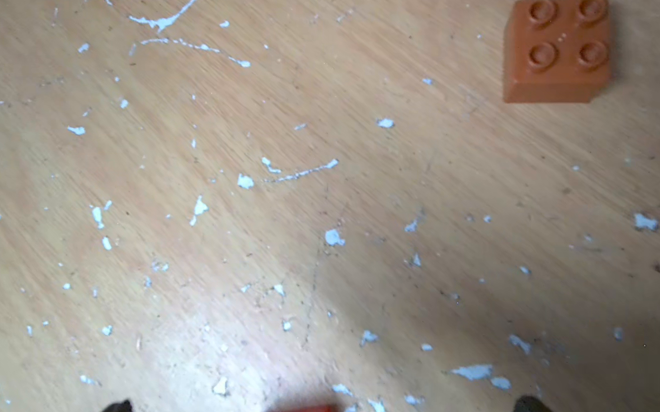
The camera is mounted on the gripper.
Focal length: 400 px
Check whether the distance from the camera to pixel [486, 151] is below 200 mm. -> Yes
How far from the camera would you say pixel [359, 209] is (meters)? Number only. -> 0.17
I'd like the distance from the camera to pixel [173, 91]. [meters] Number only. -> 0.20
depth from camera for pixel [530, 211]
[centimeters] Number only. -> 16
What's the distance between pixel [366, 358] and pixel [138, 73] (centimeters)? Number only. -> 18
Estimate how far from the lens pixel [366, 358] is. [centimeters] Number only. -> 16
